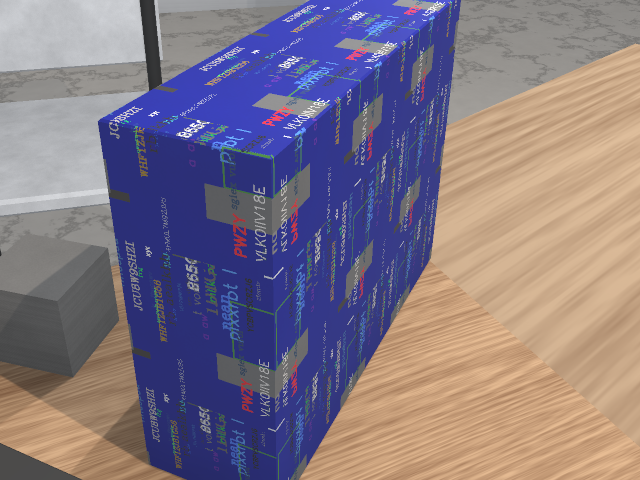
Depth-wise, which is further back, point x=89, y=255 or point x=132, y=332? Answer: Point x=89, y=255 is more distant.
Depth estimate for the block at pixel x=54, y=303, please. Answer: Depth: 0.346 meters.
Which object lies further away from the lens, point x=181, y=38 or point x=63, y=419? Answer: Probably point x=181, y=38.
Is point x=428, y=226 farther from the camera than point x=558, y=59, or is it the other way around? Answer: Point x=558, y=59, it's more distant.
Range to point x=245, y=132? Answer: 0.233 meters from the camera.
